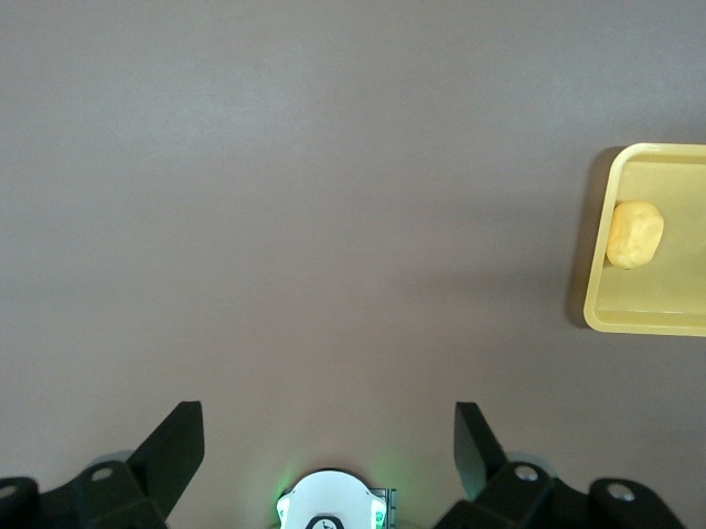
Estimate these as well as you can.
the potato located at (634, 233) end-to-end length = 93 mm
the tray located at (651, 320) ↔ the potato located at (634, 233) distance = 153 mm
